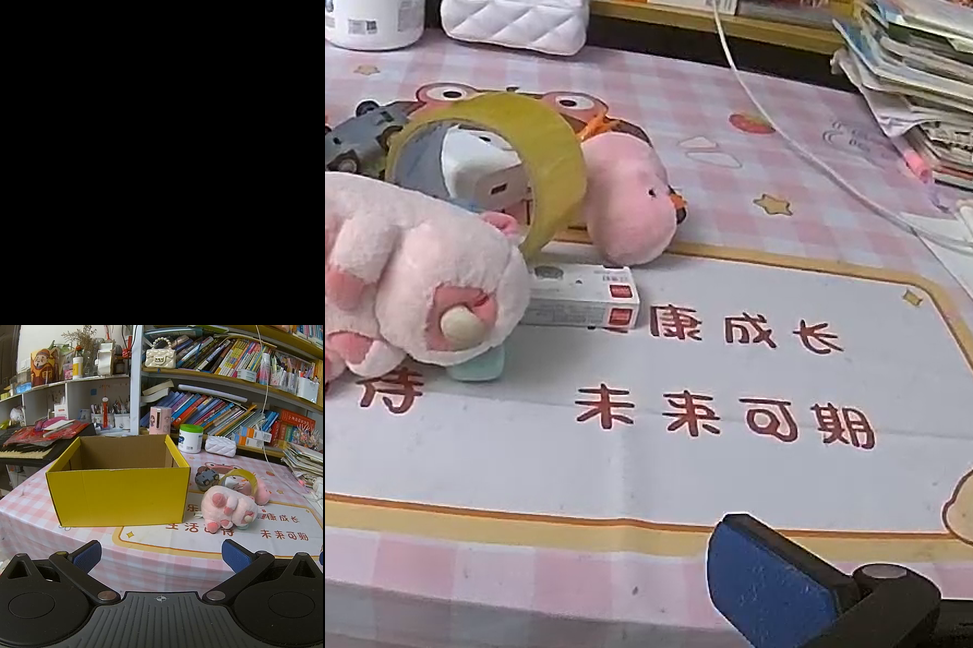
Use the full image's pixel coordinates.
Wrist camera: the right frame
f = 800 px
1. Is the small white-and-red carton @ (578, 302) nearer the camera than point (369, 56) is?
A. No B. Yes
B
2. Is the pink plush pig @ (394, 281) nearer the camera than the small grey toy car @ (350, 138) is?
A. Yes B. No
A
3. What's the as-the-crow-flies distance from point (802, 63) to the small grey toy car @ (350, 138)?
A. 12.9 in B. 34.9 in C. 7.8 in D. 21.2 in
D
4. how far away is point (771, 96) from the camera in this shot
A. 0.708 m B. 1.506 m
A
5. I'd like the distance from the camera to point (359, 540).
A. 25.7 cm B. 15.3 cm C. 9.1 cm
A
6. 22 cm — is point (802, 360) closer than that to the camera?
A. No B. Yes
A
